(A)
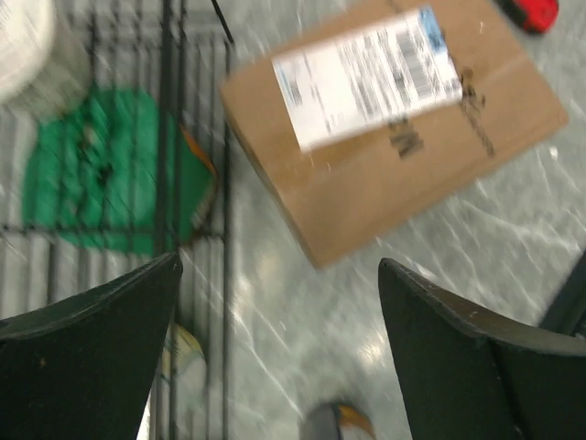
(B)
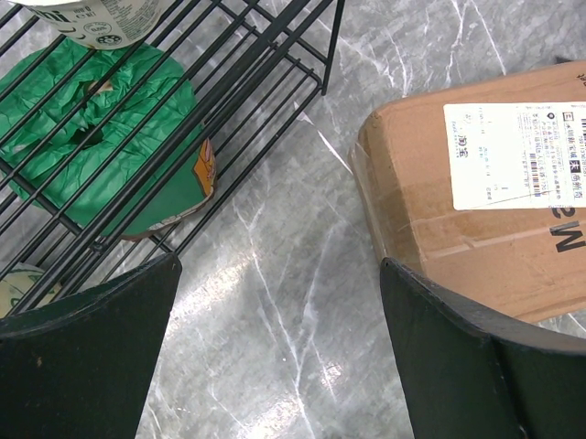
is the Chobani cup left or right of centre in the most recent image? left
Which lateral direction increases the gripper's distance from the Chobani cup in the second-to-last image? right
